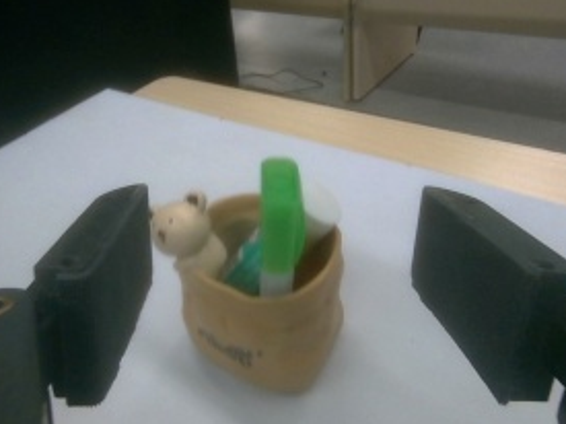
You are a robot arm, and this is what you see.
[request] Which image half, left or right, should the arm drop a lid in so it is on the other side from the bear?
[reply] right
[request] Should a centred tool travel away from or towards the right side of the frame to grab the bear?
[reply] away from
